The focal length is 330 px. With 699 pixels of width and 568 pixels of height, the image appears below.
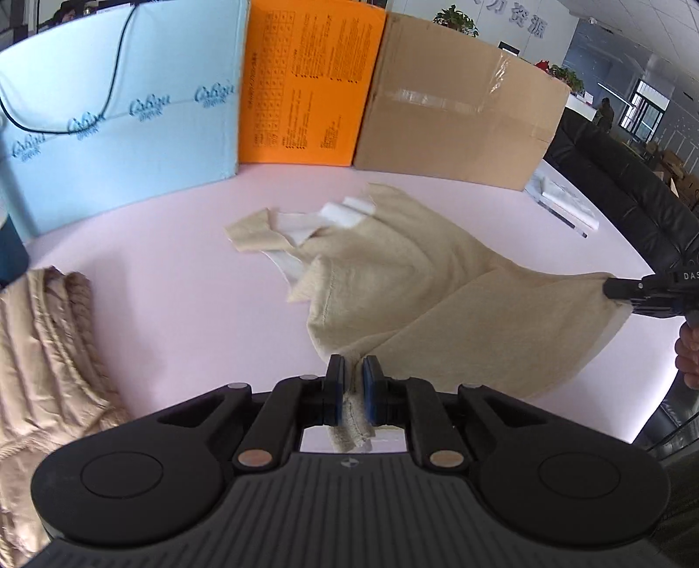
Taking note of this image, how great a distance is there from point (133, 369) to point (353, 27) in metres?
0.510

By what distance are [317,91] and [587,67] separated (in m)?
6.567

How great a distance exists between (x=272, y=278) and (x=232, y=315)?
0.206 feet

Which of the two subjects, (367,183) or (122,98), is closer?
(122,98)

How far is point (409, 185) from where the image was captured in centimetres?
54.6

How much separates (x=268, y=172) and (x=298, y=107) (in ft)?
0.381

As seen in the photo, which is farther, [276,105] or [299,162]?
[299,162]

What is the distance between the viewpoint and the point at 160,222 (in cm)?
37.3

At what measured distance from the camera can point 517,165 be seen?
613 mm

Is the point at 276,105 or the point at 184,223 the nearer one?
the point at 184,223

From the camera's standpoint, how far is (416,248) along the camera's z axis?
0.407 metres

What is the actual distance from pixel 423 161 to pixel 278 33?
34.2 cm

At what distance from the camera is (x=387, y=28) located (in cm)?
36.8

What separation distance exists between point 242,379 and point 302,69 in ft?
1.405

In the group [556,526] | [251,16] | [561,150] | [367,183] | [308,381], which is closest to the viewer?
[556,526]

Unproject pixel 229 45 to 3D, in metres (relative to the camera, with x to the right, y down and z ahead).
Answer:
(-0.153, -0.302, 0.307)

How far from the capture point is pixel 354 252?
0.391 m

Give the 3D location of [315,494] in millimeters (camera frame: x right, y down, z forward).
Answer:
(-6, 38, 50)

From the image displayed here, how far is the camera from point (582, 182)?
1.454 metres

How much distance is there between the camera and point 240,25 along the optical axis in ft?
0.967

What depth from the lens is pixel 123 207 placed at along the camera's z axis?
378 mm

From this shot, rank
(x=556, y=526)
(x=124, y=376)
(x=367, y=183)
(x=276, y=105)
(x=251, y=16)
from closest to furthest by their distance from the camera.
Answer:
(x=556, y=526)
(x=124, y=376)
(x=251, y=16)
(x=276, y=105)
(x=367, y=183)

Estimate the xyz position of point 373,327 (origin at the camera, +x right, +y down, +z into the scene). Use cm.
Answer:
(2.2, 4.1, 32.0)
